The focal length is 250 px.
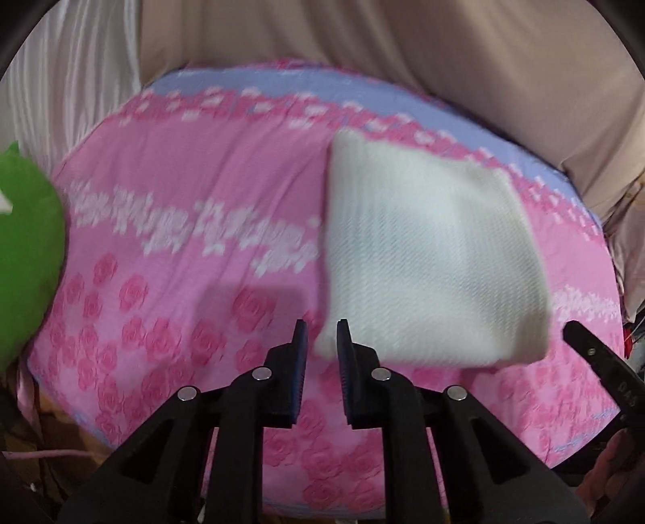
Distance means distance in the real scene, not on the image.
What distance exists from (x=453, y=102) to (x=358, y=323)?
0.656 metres

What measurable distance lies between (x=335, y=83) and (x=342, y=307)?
497 millimetres

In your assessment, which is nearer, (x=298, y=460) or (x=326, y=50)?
(x=298, y=460)

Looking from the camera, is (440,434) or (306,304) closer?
(440,434)

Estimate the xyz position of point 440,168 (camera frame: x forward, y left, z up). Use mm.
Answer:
(232, -129, 101)

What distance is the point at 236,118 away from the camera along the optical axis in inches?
12.66

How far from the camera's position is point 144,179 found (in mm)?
244

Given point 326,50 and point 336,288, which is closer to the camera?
point 336,288

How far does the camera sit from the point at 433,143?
368 millimetres

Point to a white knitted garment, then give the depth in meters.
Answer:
(427, 258), 0.179 meters

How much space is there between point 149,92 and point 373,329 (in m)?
0.658

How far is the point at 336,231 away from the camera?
7.65 inches

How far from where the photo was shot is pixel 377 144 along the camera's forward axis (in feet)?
0.760

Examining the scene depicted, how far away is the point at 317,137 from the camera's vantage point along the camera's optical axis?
1.038ft

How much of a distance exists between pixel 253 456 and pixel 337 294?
13.0cm

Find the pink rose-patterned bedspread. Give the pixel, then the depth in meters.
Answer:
[194, 258], 0.208 meters

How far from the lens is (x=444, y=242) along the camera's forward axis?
0.186m

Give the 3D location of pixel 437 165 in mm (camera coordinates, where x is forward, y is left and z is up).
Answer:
(233, -126, 104)

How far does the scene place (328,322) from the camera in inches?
6.50
